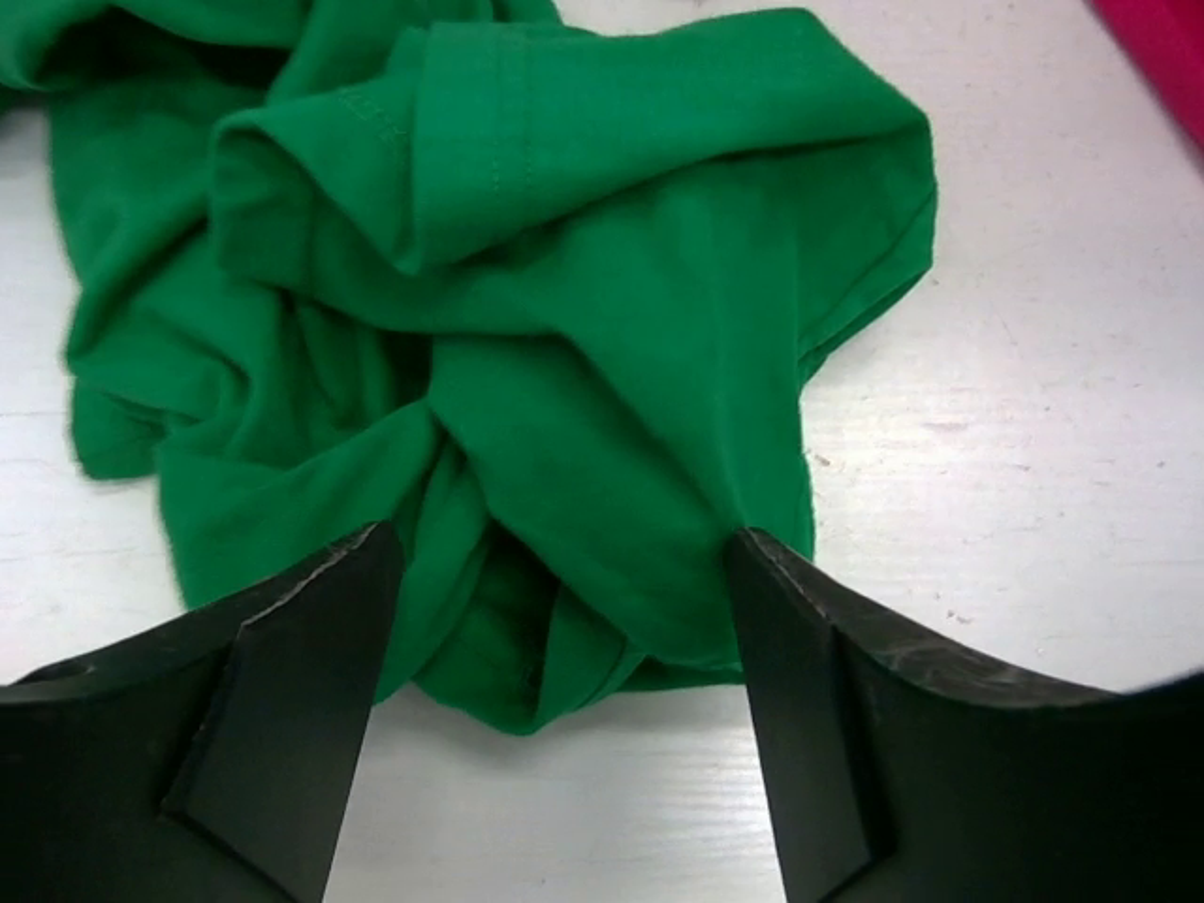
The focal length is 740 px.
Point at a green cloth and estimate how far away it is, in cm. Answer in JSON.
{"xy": [478, 273], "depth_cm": 14.5}
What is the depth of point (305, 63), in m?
0.159
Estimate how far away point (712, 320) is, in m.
0.139
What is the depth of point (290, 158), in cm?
14.2
